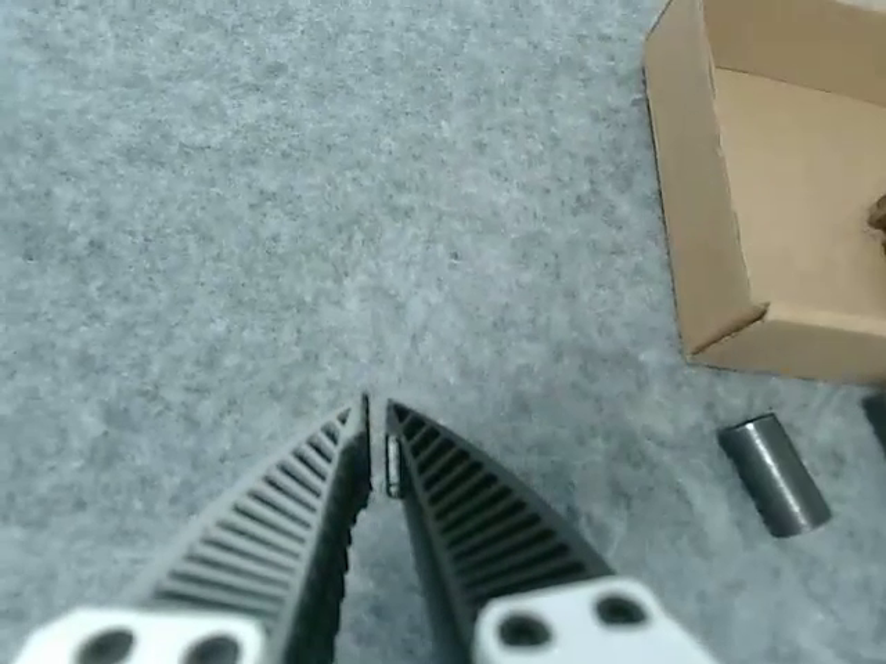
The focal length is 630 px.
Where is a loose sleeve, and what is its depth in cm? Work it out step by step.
Pixel: (774, 475)
Endpoints: (747, 491), (800, 461)
Apparent size = sqrt((800 - 747)^2 + (491 - 461)^2) = 61 px
True size: about 1.7 cm
Distance = focal length * true size / apparent size = 630 * 1.7 / 61 = 17.6 cm
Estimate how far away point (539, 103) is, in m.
0.23
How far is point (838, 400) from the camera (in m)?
0.21
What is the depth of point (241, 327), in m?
0.17
